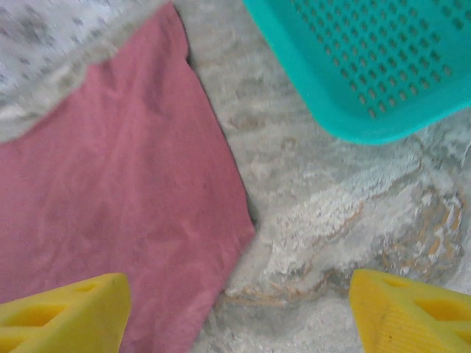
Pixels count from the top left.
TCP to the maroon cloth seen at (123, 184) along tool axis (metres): 0.232
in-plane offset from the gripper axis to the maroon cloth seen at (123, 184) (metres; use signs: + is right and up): [-0.133, -0.080]
